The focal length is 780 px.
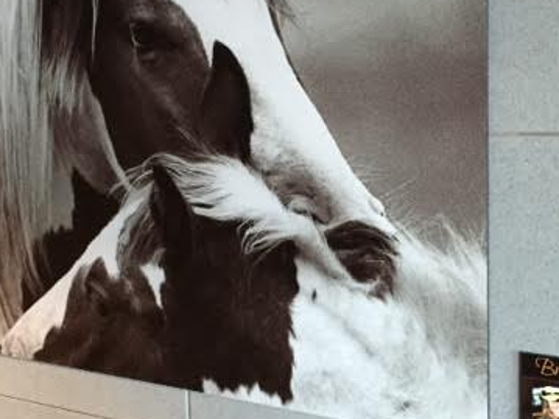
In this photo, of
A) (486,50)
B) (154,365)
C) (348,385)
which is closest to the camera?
(486,50)

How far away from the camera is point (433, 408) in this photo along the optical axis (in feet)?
5.33

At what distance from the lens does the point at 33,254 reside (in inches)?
87.2

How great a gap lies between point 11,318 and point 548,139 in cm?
160

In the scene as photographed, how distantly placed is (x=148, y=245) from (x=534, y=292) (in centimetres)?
96

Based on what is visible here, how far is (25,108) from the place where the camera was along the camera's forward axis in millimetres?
2154

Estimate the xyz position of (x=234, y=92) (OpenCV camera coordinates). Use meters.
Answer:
(-0.10, -0.27, 1.79)

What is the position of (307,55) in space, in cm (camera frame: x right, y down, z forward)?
(6, -33, 168)

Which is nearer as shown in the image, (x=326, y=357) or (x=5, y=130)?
(x=326, y=357)

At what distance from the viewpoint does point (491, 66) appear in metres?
1.49

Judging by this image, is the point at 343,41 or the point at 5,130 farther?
the point at 5,130

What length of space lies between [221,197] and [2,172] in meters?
0.75

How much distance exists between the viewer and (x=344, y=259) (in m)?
1.69

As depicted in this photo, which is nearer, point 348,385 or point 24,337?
point 348,385

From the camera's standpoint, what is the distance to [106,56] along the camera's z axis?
1976mm

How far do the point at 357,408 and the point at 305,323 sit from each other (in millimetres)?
222

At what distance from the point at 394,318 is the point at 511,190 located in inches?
14.7

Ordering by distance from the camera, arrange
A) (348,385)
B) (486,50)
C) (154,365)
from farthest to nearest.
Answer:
1. (154,365)
2. (348,385)
3. (486,50)

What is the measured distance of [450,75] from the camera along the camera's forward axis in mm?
1512

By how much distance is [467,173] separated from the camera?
5.00 feet

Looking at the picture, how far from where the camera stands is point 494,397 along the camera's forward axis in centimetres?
157

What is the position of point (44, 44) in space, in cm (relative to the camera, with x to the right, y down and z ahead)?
(-61, -43, 208)

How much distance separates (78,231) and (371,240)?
2.82ft
